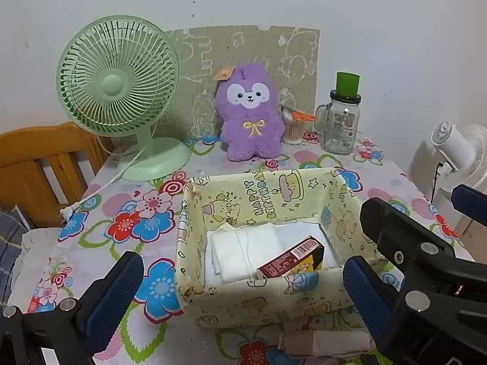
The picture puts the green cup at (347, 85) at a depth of 44.9 centimeters.
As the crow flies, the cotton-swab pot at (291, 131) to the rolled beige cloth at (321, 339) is 46.1 centimeters.
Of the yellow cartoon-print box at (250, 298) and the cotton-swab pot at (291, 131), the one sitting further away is the cotton-swab pot.
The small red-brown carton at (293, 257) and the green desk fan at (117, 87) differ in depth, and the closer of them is the small red-brown carton.
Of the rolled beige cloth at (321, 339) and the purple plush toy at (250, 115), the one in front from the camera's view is the rolled beige cloth.
